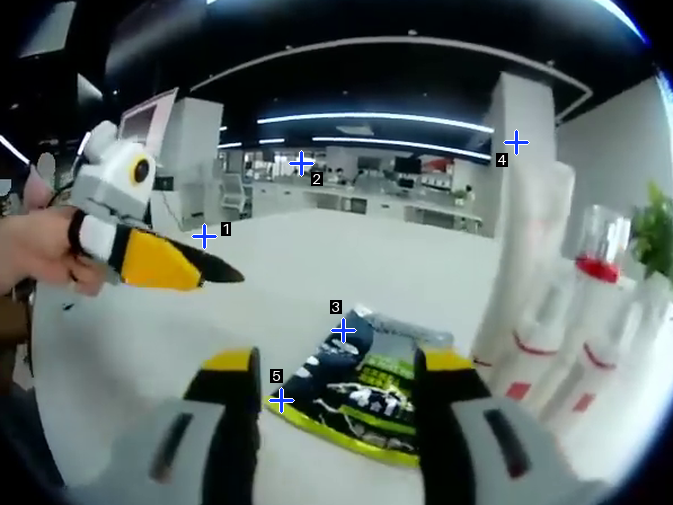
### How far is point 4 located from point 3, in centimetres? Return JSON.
{"value_cm": 291.7}

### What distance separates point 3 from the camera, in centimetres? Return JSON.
{"value_cm": 23.1}

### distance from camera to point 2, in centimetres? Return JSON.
{"value_cm": 482.6}

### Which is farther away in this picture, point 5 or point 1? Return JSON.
{"value": "point 1"}

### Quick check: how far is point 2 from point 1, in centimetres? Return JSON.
{"value_cm": 470.9}

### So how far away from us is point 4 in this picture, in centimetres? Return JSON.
{"value_cm": 187.2}

